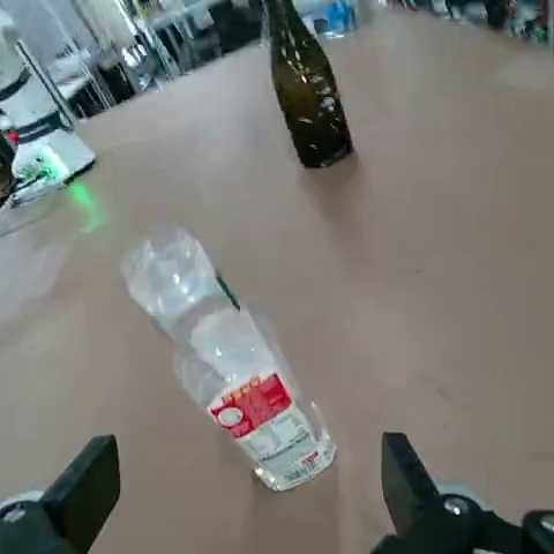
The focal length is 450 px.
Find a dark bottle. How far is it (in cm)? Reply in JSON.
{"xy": [304, 77], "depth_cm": 60.1}
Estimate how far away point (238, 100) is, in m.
1.136
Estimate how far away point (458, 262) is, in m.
0.419
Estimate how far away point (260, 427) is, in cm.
25.0
